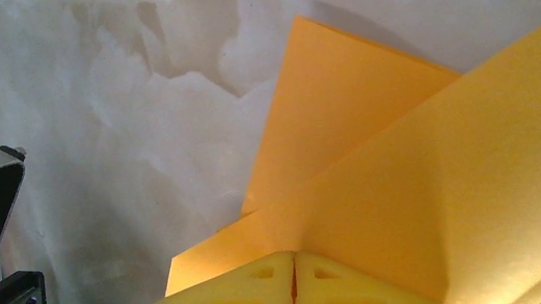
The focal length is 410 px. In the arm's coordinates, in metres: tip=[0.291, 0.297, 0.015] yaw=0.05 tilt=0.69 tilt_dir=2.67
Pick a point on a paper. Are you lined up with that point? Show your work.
Paper: pixel (429, 177)
Where the gripper would land, going straight down: (309, 263)
Gap right in the picture: about 0.029 m
Gap up in the picture: about 0.028 m
Picture right, in the arm's axes = (cos(yaw), sin(yaw)) = (cos(0.05), sin(0.05)) = (0.999, 0.050)
Picture up, in the arm's axes = (-sin(yaw), cos(yaw)) = (-0.050, 0.999)
Move = gap right * picture right + gap up * picture up = 0.029 * (0.999, 0.050) + 0.028 * (-0.050, 0.999) = (0.028, 0.029) m
Target = tip + move = (0.291, 0.297) + (0.028, 0.029) = (0.319, 0.326) m
Distance to move = sqrt(0.028^2 + 0.029^2) = 0.040 m
Lined up (within 0.02 m)? 0.040 >= 0.02, so no
